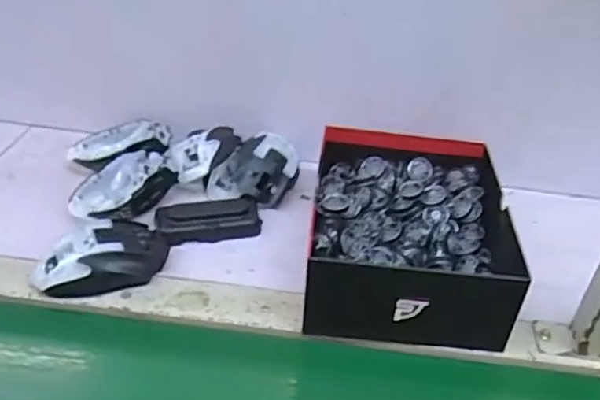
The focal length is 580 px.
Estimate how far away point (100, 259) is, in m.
0.523
